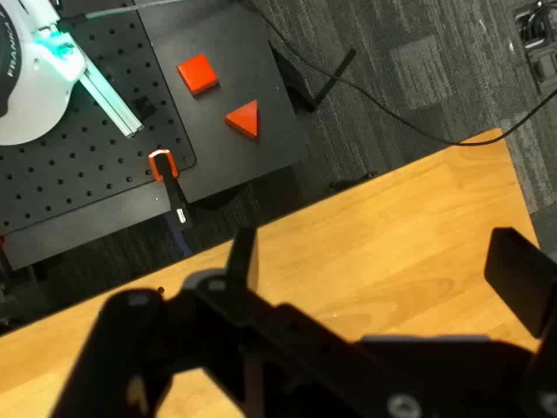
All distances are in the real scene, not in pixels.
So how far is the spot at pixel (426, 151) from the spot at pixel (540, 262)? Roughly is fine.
Around 139 cm
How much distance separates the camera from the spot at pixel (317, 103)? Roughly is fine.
Around 136 cm
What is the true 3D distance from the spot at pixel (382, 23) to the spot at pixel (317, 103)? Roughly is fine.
Around 35 cm
